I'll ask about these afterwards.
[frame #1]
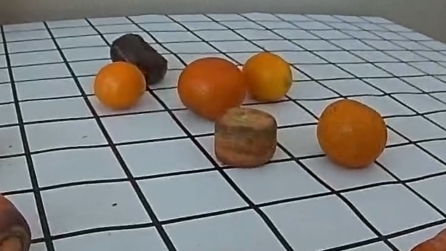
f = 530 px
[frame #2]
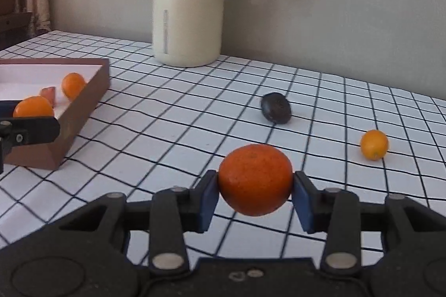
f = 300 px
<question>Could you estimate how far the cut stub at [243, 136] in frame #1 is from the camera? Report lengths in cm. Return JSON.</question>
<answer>{"estimate_cm": 26.5}</answer>
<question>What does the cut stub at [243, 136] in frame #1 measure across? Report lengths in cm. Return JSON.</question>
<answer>{"estimate_cm": 3.3}</answer>
